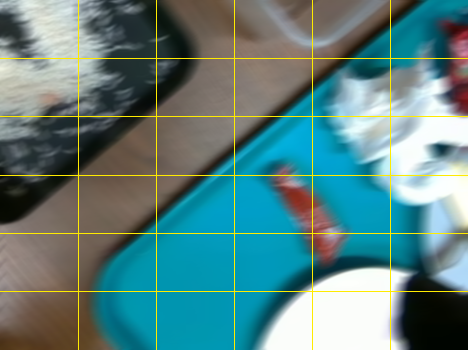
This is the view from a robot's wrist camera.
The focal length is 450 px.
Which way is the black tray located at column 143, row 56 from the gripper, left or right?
left
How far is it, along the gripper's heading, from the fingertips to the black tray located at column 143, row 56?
25.4 centimeters
